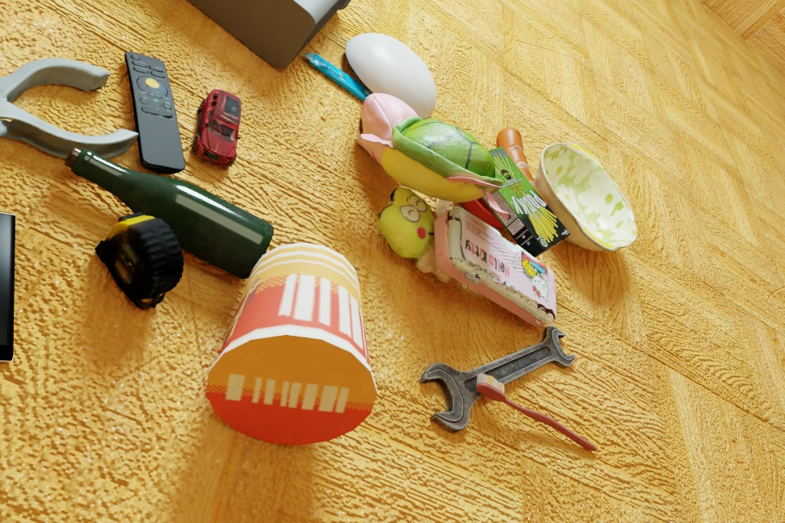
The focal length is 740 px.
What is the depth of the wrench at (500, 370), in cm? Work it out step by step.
Edges: (421, 381), (565, 335)
True size across the line of sight: about 16.5 cm
Apparent size = sqrt((565 - 421)^2 + (381 - 335)^2) = 151 px
Distance = focal length * true size / apparent size = 740 * 16.5 / 151 = 80.9 cm
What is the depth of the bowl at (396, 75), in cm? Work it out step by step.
Edges: (345, 46), (435, 91)
True size across the line of sight: about 13.7 cm
Apparent size = sqrt((435 - 345)^2 + (91 - 46)^2) = 101 px
Distance = focal length * true size / apparent size = 740 * 13.7 / 101 = 100.4 cm
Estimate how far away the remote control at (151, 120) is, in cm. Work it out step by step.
Edges: (146, 56), (164, 174)
True size across the line of sight: about 11.4 cm
Apparent size = sqrt((164 - 146)^2 + (174 - 56)^2) = 119 px
Distance = focal length * true size / apparent size = 740 * 11.4 / 119 = 70.9 cm
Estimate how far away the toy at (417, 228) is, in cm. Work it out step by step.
Edges: (396, 188), (450, 281)
True size across the line of sight: about 12.0 cm
Apparent size = sqrt((450 - 396)^2 + (281 - 188)^2) = 108 px
Distance = focal length * true size / apparent size = 740 * 12.0 / 108 = 82.2 cm
